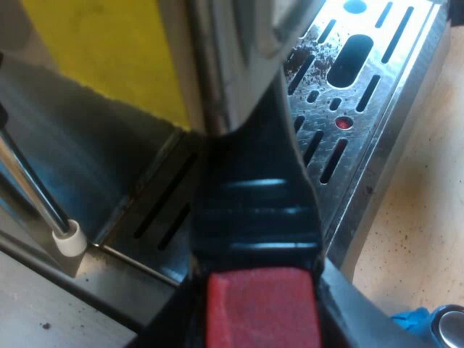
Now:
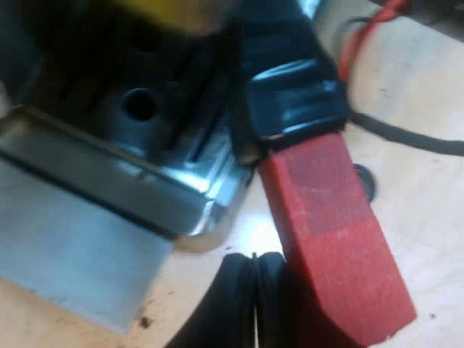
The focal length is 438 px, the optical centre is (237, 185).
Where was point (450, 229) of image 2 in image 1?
out of view
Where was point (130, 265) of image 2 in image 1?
out of view
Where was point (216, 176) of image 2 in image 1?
hidden
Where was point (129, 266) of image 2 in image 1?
out of view
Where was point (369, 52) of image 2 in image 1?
[453, 196]
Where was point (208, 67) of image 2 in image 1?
hidden
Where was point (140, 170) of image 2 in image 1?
hidden
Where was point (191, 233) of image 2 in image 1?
out of view
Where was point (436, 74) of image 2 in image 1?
out of view
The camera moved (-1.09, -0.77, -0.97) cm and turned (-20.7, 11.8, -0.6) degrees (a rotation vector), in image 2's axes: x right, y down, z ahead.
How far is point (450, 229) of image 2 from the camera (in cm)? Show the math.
Same point in image 1: out of view, so can't triangulate
Estimated depth ≈ 30.3 cm
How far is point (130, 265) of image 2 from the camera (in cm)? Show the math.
Same point in image 1: out of view, so can't triangulate
Estimated depth ≈ 22.9 cm
